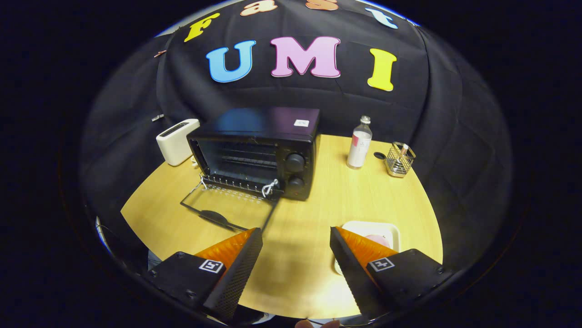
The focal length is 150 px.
Question: What's the camera's distance to the toaster oven located at x=257, y=152? Roughly is fine.
Answer: 45 cm.

Question: Find the distance between the spot at x=228, y=206 and the camera. Roughly is fine.
Answer: 36 cm.

Question: Camera-to-spot at x=193, y=77 range? Roughly is fine.
Answer: 59 cm.

Question: what depth is the spot at x=395, y=99 at
Roughly is fine.
Answer: 60 cm.

Question: If I drew a straight line from the toaster oven located at x=257, y=152 to the spot at x=218, y=83, how long would it be? Roughly is fine.
Answer: 66 cm.

Question: Which one's further back, the spot at x=407, y=232 or the spot at x=393, y=206?
Answer: The spot at x=393, y=206.

Question: Can you tell how far the spot at x=218, y=83 is from the camera? Roughly is fine.
Answer: 65 cm.

Question: Tell me the distance from the viewpoint to the spot at x=313, y=202. Roughly is fine.
Answer: 37 cm.

